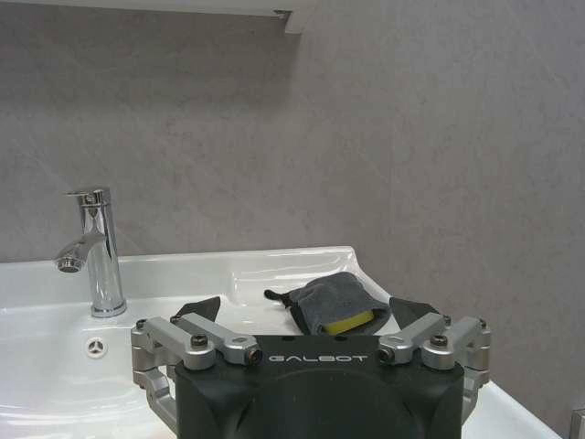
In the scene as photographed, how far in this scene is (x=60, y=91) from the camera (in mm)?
540

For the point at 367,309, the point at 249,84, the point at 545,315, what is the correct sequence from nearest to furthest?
the point at 367,309 < the point at 249,84 < the point at 545,315

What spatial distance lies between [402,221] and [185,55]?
473 millimetres

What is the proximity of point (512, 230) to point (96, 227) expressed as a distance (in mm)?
748

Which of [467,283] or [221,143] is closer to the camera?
[221,143]

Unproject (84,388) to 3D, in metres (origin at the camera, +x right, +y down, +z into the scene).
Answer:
(-0.276, 0.226, 0.478)

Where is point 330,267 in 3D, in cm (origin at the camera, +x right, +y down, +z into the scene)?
(7.2, 7.8, 61.2)

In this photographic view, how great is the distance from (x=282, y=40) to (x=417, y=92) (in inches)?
9.97

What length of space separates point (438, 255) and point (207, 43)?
56.2 cm

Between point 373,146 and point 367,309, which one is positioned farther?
point 373,146

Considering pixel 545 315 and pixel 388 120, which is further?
pixel 545 315

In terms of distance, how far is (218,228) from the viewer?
0.613 m

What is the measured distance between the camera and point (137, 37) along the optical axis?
0.545 m

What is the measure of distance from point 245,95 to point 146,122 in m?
0.164

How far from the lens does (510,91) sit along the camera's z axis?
2.169 ft

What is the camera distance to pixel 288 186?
622 mm

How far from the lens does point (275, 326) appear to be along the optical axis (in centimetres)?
51.0

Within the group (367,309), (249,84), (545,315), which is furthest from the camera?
(545,315)

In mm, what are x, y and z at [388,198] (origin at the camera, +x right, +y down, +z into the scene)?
(185, -44, 656)

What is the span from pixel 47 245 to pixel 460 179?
28.81 inches

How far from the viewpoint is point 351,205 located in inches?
25.45

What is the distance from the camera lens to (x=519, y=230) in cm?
71.1

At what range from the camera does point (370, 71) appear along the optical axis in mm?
613
